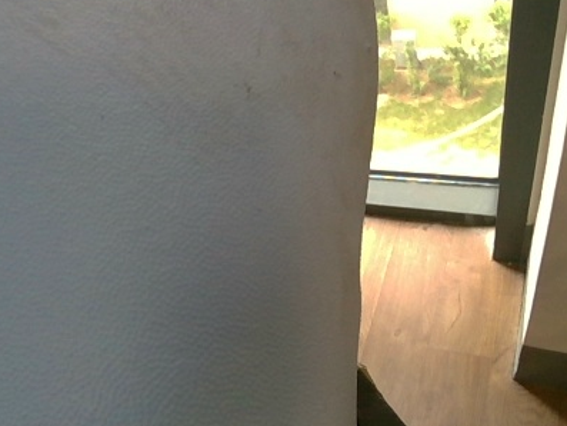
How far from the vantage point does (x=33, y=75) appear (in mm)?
64

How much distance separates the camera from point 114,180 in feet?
0.206

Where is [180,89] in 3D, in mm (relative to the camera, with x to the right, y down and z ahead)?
(-12, -14, 65)

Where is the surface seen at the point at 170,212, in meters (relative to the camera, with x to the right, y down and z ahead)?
(-0.013, 0.000, 0.063)

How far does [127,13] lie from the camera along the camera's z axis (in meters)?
0.067

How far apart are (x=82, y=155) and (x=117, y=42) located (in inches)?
0.54

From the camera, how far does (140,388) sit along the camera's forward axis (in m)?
0.060

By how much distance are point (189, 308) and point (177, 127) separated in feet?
0.066

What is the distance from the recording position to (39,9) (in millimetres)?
66

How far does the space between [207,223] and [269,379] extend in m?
0.019

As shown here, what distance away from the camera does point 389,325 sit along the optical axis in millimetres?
982

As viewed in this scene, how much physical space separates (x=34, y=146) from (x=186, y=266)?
21 millimetres

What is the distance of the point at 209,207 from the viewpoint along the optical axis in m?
0.064

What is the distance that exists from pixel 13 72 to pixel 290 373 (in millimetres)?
47

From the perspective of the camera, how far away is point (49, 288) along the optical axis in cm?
6.0

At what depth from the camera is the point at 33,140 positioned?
0.206 feet

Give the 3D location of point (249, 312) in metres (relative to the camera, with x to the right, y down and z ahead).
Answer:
(-0.004, 0.011, 0.064)
